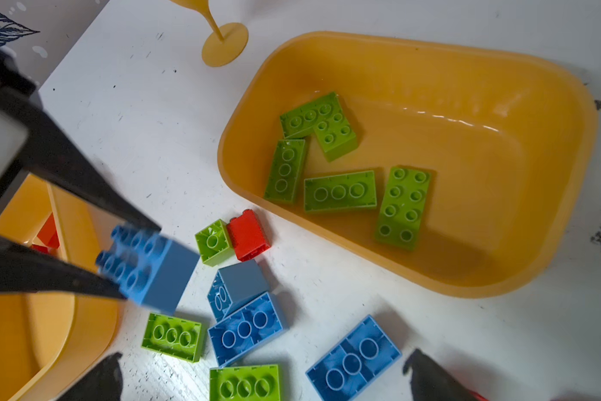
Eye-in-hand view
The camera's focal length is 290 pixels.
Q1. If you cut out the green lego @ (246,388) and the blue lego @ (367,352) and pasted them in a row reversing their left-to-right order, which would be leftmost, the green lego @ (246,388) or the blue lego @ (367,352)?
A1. the blue lego

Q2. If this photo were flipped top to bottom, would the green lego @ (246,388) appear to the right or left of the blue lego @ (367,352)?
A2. left

